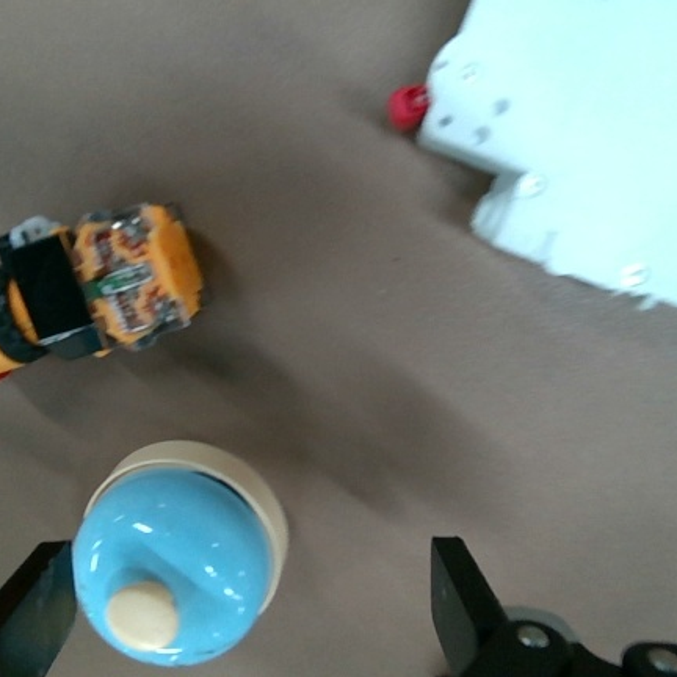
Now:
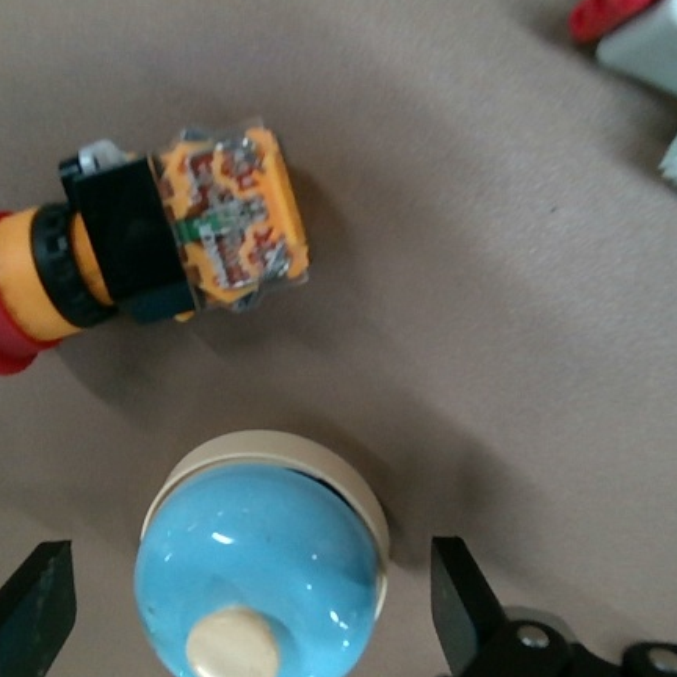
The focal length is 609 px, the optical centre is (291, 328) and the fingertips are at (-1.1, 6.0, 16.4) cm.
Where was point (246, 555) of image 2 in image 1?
[158, 542]
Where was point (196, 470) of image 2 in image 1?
[125, 473]
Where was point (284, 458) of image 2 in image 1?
[192, 463]
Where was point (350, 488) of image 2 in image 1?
[246, 486]
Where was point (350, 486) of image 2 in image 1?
[246, 484]
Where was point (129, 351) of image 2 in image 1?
[67, 378]
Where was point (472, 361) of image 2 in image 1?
[345, 379]
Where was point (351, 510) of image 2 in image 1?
[246, 504]
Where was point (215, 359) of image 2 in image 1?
[138, 382]
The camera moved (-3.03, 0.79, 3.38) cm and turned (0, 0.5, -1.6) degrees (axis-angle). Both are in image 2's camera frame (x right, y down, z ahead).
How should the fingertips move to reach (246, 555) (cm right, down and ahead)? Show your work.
Match in image 1: (158, 542)
Lens distortion: small
Without the rotation = (158, 542) rotated by (0, -0.5, 1.6) degrees = (146, 539)
Shift in x = 146 - 246 = -100 px
Pixels from centre = 146 - 291 = -145 px
Depth = (focal length * move right - pixels from centre * move ahead) / shift = (609 * (-3.03) - (-145) * 3.38) / (-100) = (-1845.27 - (-490.1)) / (-100) = -1355.17 / (-100) = 13.6 cm
Right of the camera = (x - centre x) * depth / focal length = (246 - 291) * 13.6 / 609 = -1.0 cm
Down from the camera = (y - centre y) * depth / focal length = (555 - 328) * 13.6 / 609 = 5.1 cm
Offset = (right, down, depth) - fingertips = (-1.0, 5.1, 13.6) - (-1.1, 6.0, 16.4) = (0.1, -0.9, -2.8) cm
If I closed now, would that point be between the fingertips? maybe
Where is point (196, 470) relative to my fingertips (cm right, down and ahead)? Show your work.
Match in image 1: (125, 473)
Lens distortion: small
Without the rotation = (125, 473) rotated by (0, -0.5, 1.6) degrees = (115, 469)
Shift in x = 115 - 196 = -81 px
Pixels from centre = 115 - 291 = -176 px
Depth = (focal length * move right - pixels from centre * move ahead) / shift = (609 * (-3.03) - (-176) * 3.38) / (-81) = (-1845.27 - (-594.88)) / (-81) = -1250.39 / (-81) = 15.4 cm
Right of the camera = (x - centre x) * depth / focal length = (196 - 291) * 15.4 / 609 = -2.4 cm
Down from the camera = (y - centre y) * depth / focal length = (470 - 328) * 15.4 / 609 = 3.6 cm
Offset = (right, down, depth) - fingertips = (-2.4, 3.6, 15.4) - (-1.1, 6.0, 16.4) = (-1.3, -2.4, -1.0) cm
If I closed now, would that point be between the fingertips? no
